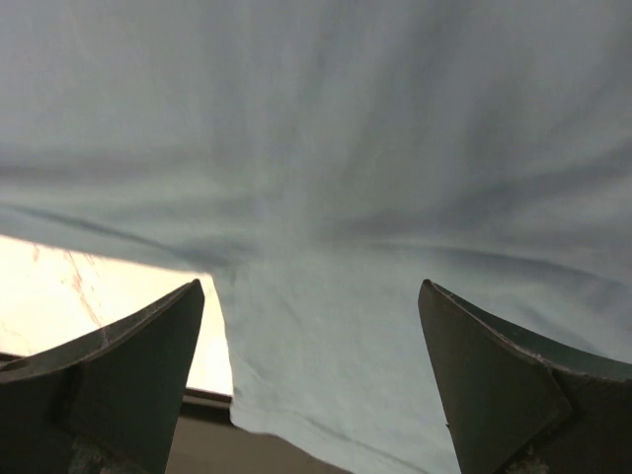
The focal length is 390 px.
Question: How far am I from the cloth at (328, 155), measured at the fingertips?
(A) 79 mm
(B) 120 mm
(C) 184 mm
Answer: (A) 79 mm

